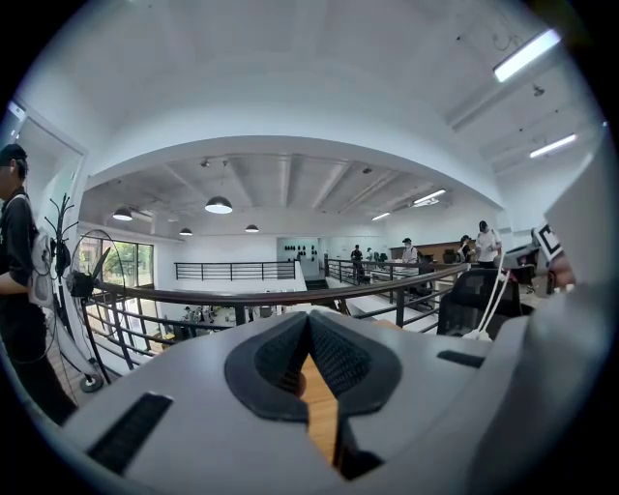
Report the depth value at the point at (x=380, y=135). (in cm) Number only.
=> 113.7
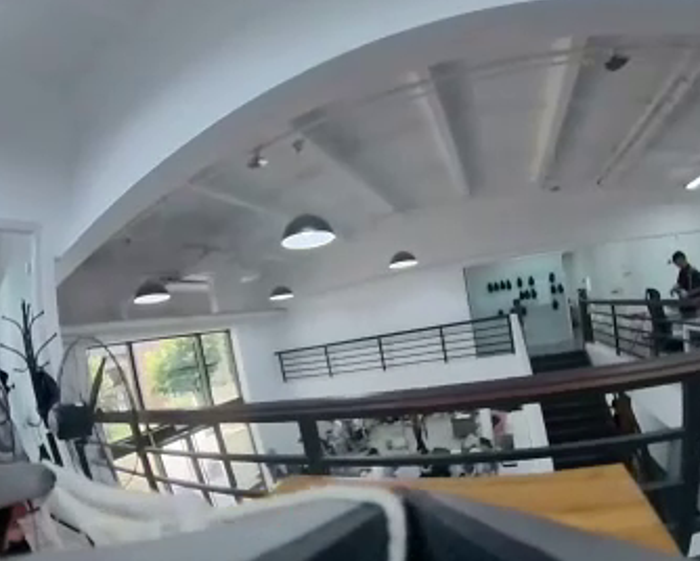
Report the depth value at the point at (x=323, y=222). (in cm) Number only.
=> 304.5
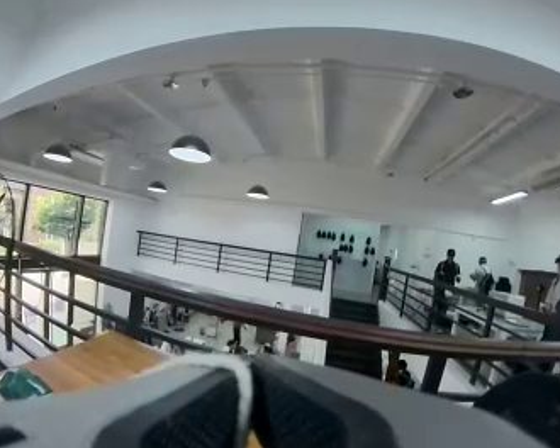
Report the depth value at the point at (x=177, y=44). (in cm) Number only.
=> 106.0
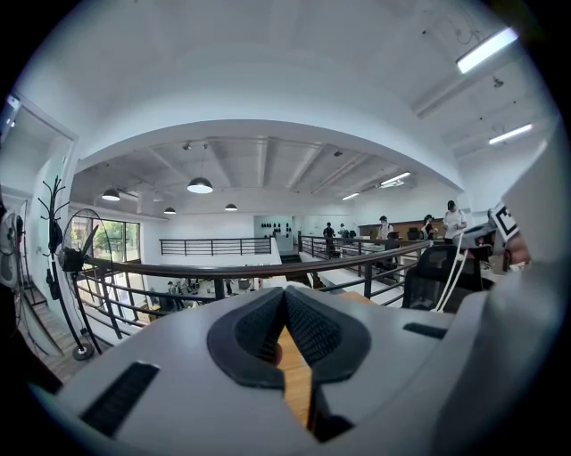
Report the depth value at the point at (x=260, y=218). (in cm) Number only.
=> 694.9
